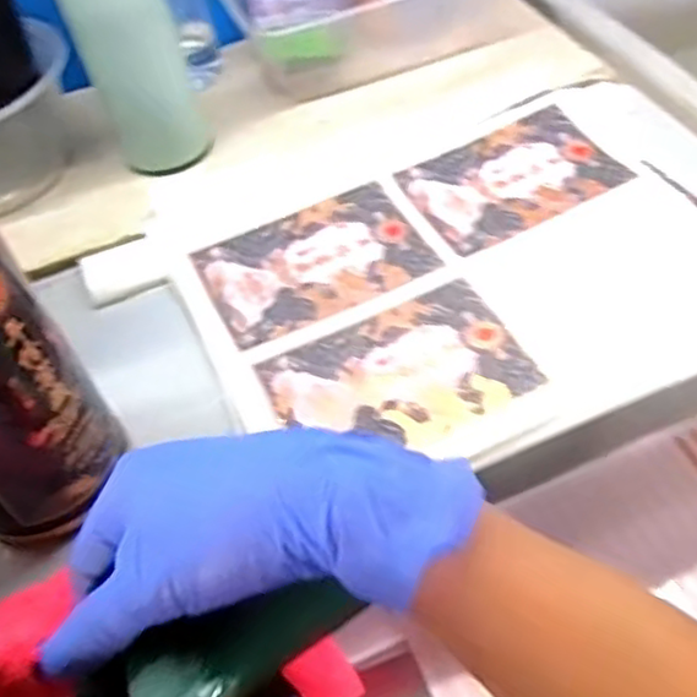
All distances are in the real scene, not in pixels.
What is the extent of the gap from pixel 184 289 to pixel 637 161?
0.999 feet

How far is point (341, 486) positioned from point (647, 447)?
1.145 ft

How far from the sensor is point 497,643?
22.5 centimetres

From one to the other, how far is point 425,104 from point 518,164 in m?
0.103

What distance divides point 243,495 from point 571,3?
0.568 meters

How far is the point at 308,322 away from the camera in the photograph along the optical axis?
0.468 meters

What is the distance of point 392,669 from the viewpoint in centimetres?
45.1

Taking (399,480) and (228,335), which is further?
(228,335)

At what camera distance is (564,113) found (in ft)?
1.816

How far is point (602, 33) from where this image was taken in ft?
2.041

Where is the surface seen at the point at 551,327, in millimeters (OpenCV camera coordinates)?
(115, -12, 444)

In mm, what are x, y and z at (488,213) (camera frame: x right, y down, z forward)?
(91, -86, 510)

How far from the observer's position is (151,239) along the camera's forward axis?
52.8 centimetres

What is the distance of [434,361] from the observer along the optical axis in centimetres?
43.5

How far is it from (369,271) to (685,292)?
18.5 centimetres

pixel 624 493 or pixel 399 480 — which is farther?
pixel 624 493

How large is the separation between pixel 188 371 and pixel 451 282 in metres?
0.162

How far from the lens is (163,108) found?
0.551 m

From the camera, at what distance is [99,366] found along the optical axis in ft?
1.590

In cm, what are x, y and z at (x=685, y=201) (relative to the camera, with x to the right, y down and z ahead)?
(21.0, -9.1, 48.5)
